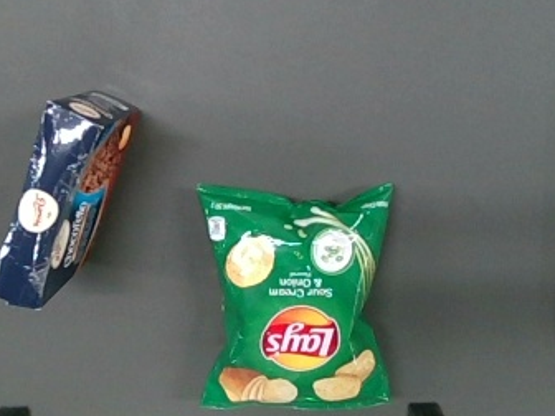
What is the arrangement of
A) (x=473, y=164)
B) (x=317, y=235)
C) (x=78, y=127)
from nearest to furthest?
(x=78, y=127)
(x=317, y=235)
(x=473, y=164)

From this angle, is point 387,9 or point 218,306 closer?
point 387,9

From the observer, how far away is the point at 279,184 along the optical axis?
0.56 m

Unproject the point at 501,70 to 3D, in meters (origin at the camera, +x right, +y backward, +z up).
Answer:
(0.188, -0.540, 0.116)

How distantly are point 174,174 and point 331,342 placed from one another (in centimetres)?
19.7

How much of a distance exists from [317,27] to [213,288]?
9.77 inches

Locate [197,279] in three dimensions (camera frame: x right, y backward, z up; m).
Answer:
(-0.073, -0.585, -0.065)

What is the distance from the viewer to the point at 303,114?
21.60 inches

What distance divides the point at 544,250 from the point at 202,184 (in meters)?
0.31

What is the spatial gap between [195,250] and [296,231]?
110 mm

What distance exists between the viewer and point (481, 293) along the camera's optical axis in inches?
23.07

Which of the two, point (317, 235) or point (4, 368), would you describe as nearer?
point (317, 235)

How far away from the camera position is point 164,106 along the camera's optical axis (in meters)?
0.55

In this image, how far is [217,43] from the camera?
0.53m

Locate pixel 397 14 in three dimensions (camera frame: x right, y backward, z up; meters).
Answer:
(0.099, -0.529, 0.160)

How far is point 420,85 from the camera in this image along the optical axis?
1.780 feet

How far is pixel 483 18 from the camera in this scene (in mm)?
531

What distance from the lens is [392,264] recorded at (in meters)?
0.58

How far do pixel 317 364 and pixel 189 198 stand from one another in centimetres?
18.0

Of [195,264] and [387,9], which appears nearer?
[387,9]

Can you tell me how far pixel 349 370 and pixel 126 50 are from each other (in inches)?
12.95

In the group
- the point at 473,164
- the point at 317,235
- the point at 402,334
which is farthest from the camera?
the point at 402,334

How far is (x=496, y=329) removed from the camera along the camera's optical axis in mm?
595
